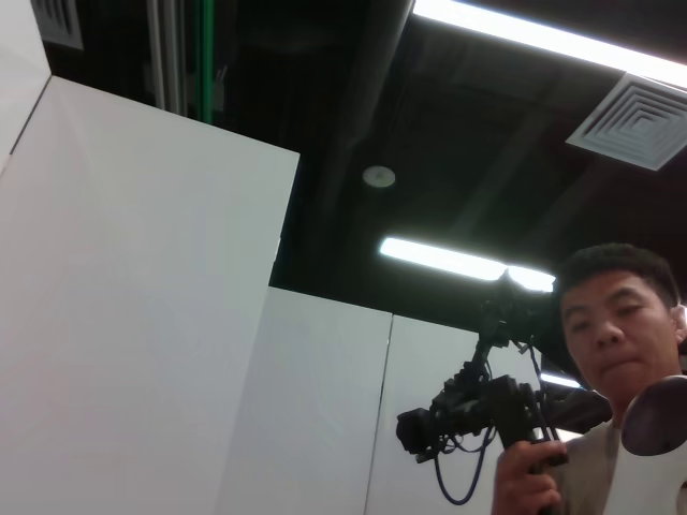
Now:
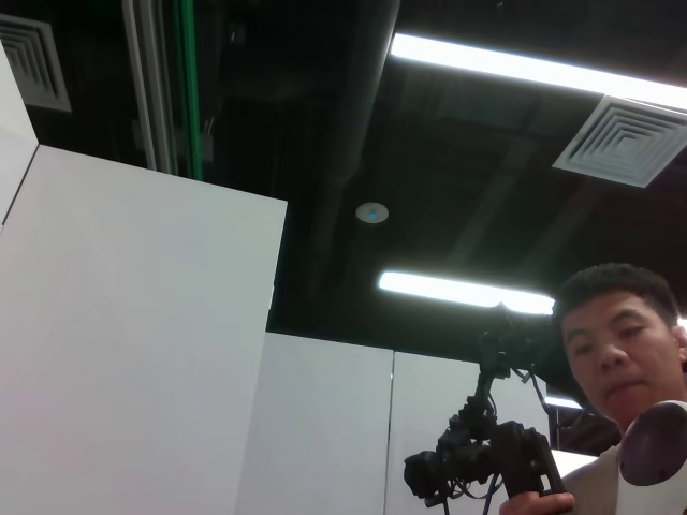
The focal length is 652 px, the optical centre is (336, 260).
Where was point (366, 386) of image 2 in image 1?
[362, 347]
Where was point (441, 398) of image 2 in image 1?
[436, 364]
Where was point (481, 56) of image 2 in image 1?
[504, 23]
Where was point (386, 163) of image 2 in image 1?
[398, 127]
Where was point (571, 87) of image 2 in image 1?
[593, 62]
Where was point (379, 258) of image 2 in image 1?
[383, 223]
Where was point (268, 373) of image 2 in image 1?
[267, 327]
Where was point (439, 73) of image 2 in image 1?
[460, 37]
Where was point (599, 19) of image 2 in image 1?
out of view
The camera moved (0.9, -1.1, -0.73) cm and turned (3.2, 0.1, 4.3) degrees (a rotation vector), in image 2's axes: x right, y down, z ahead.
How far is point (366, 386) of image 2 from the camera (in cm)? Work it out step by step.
In image 1: (362, 347)
Lens distortion: small
Corrected for the turn = (362, 347) rotated by (-3.2, -0.1, -4.3) degrees = (369, 382)
Disparity in y = 382 - 386 = -4 px, too small to triangulate
Depth: about 157.2 cm
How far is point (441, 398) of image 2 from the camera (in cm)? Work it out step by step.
In image 1: (436, 364)
Lens distortion: small
Corrected for the turn = (436, 364) rotated by (-3.2, -0.1, -4.3) degrees = (445, 394)
Disparity in x = 445 - 441 = 4 px, too small to triangulate
Depth: about 158.9 cm
